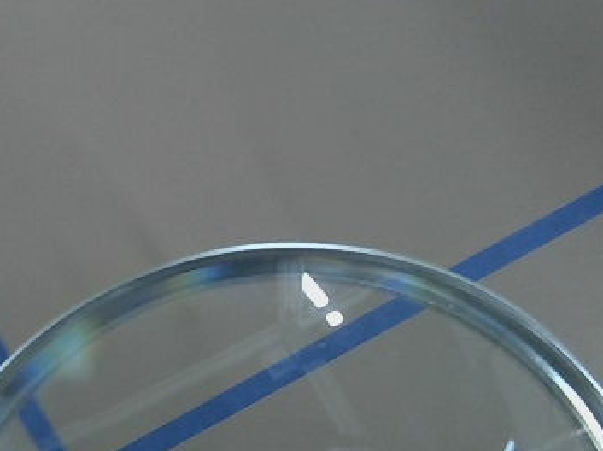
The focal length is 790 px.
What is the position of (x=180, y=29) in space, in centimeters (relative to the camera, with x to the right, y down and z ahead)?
(-4.8, -7.8, 32.0)

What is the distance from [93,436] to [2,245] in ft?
0.281

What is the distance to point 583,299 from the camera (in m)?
0.332

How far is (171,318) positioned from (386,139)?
0.113 meters

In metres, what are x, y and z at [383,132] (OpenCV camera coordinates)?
(0.033, -0.037, 0.326)

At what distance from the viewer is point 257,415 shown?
1.049 feet

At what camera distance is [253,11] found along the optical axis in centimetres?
32.2

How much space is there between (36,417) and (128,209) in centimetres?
9.2

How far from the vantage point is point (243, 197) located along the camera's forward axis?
32.1cm

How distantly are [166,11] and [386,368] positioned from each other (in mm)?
169

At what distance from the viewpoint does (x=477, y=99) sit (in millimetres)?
329

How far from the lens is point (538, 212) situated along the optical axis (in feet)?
1.086

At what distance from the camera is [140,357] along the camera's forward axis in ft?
1.037

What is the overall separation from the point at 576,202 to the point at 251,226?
0.133 meters

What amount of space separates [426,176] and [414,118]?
0.024 metres

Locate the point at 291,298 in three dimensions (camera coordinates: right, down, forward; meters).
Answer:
(-0.004, 0.029, 0.320)

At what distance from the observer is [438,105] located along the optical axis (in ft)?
1.076

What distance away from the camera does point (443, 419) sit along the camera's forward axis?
1.064ft
